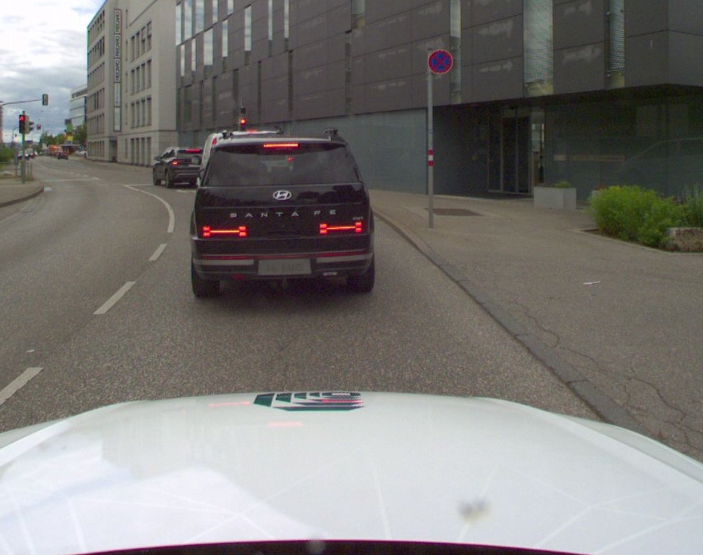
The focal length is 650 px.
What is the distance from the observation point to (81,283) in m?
7.56

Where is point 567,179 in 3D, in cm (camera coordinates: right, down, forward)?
(525, -239, 1626)

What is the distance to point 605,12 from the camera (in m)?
14.1

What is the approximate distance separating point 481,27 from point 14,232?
12890 millimetres

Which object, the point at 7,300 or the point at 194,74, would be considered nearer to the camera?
the point at 7,300

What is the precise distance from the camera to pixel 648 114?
17.2 metres

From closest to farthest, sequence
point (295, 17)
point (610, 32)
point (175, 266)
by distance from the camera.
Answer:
point (175, 266), point (610, 32), point (295, 17)

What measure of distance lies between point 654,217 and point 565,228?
1884mm

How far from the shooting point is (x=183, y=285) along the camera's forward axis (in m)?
7.47

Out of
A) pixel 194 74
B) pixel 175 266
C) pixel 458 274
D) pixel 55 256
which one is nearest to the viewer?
pixel 458 274

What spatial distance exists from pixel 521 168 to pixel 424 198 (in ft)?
19.9

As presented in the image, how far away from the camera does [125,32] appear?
6555cm

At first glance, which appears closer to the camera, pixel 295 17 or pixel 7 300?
pixel 7 300

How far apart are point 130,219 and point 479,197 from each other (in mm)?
10324

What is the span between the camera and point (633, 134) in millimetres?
17687

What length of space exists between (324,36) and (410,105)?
672 cm

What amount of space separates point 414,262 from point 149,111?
54286mm

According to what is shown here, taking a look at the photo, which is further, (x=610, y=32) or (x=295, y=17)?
(x=295, y=17)

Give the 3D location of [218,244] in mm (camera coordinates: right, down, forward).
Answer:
(-1235, -300, 6023)

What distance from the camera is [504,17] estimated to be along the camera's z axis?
16761mm

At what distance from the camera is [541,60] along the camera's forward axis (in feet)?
52.6

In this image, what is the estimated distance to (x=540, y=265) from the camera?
27.1 ft

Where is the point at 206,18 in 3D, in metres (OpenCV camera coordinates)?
(-9.40, -16.44, 39.59)
